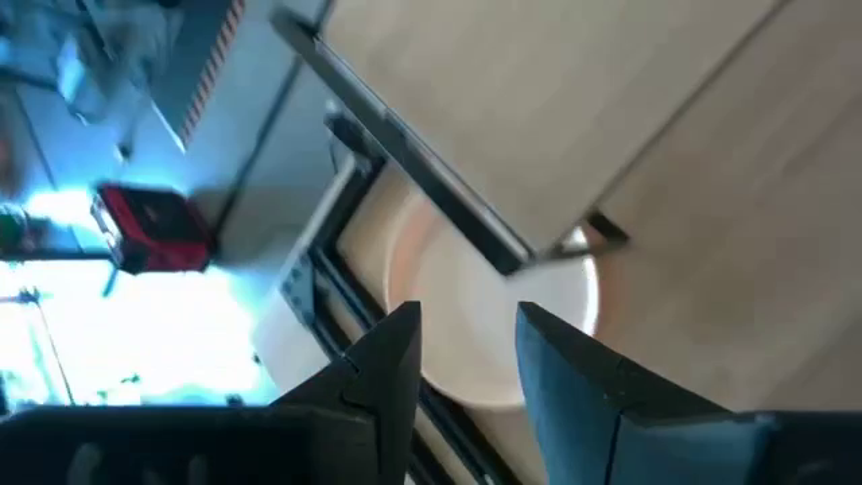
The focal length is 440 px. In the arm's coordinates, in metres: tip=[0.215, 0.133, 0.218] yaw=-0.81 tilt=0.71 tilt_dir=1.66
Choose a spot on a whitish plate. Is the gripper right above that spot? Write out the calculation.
Whitish plate: at (486, 310)
Spot straight below the gripper: (637, 292)
Gap right in the picture: about -0.117 m
Gap up in the picture: about -0.017 m
Picture right, in the arm's axes = (cos(yaw), sin(yaw)) = (cos(-0.81), sin(-0.81)) = (0.689, -0.724)
Picture up, in the arm's axes = (-sin(yaw), cos(yaw)) = (0.724, 0.689)
Move = gap right * picture right + gap up * picture up = -0.117 * (0.689, -0.724) + (-0.017) * (0.724, 0.689) = (-0.093, 0.073) m
Goal = tip + move = (0.215, 0.133) + (-0.093, 0.073) = (0.122, 0.206) m
Distance to move = sqrt((-0.093)^2 + 0.073^2) = 0.118 m
Lined up (within 0.02 m)? 0.118 >= 0.02, so no
